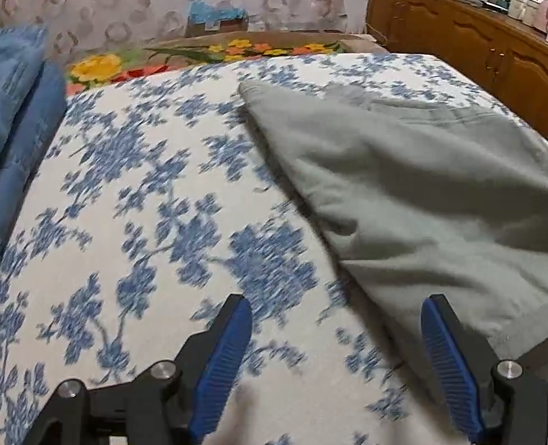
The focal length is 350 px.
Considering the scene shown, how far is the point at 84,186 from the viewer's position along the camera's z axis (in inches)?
9.25

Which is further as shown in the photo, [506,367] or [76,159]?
[76,159]

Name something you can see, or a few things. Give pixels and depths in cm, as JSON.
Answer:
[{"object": "wooden sideboard", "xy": [538, 77], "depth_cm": 93.7}]

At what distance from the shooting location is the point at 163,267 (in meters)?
0.19

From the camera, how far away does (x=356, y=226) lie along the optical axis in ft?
0.61

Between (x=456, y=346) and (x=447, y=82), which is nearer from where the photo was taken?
(x=456, y=346)

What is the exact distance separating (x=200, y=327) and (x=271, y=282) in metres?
0.04

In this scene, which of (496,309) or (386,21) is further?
(386,21)

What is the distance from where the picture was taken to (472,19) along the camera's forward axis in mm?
1163

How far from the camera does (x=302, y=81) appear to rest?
0.35 metres

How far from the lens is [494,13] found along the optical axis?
116.6 cm

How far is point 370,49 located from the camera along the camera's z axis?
1231mm

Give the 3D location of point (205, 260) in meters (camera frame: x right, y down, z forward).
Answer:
(-0.039, 0.021, 0.193)

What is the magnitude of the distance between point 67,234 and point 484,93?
0.48m

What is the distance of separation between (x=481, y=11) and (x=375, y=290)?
1.64 m

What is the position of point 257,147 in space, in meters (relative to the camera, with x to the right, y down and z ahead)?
(-0.014, -0.057, 0.264)

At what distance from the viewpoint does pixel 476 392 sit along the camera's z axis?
0.204 feet

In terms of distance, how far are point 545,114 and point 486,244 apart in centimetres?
128.2
